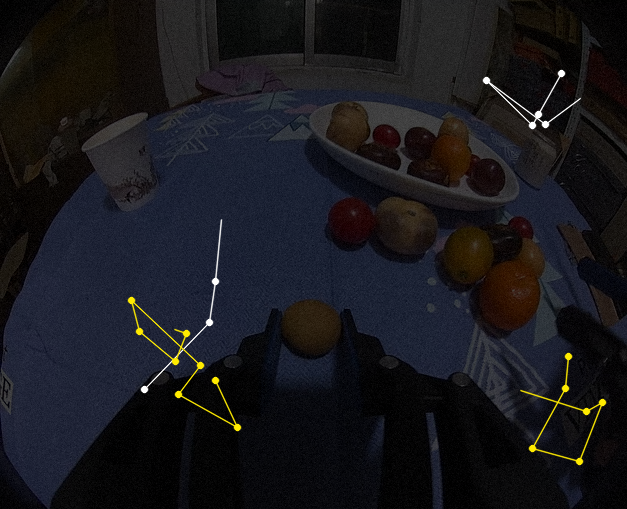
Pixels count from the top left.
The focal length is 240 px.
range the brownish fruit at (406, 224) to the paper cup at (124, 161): 23.1 cm.
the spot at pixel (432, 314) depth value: 13.1 cm.
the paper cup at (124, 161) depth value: 15.2 cm.
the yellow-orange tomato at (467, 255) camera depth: 12.5 cm.
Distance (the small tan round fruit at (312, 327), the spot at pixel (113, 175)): 21.3 cm.
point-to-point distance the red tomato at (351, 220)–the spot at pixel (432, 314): 7.8 cm.
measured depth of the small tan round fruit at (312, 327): 10.6 cm.
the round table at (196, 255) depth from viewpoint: 15.6 cm.
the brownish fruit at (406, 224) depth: 13.9 cm.
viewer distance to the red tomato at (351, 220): 14.7 cm.
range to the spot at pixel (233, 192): 20.3 cm.
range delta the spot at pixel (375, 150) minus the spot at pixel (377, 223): 4.3 cm.
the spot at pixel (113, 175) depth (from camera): 15.5 cm.
